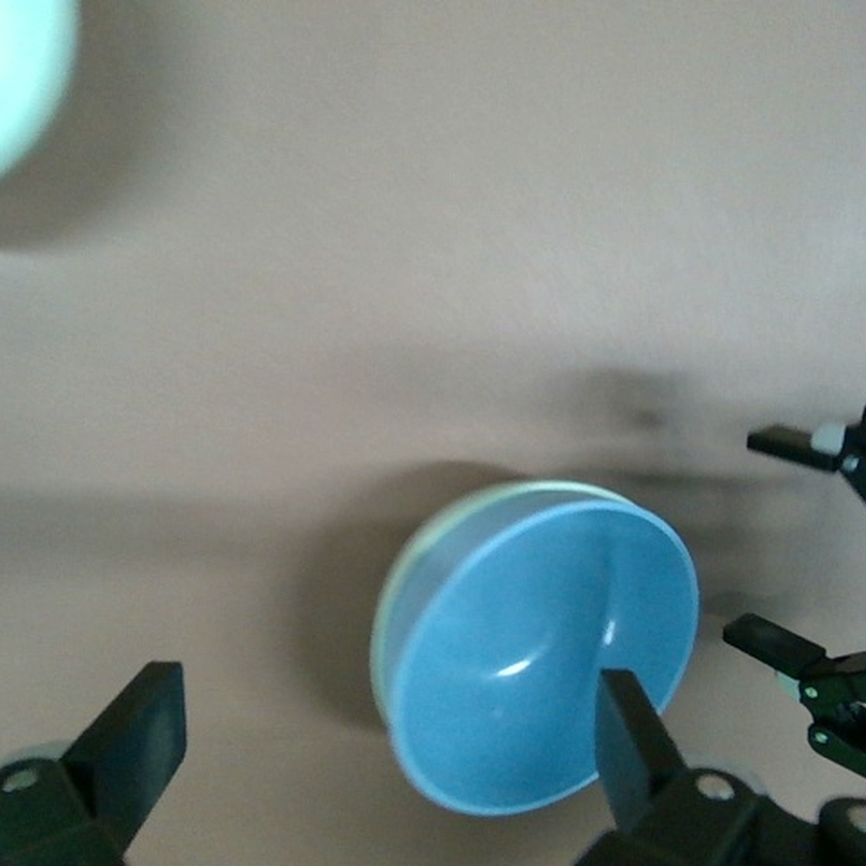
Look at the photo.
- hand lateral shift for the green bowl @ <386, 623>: 7mm left.
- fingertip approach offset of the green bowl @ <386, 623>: 86mm.
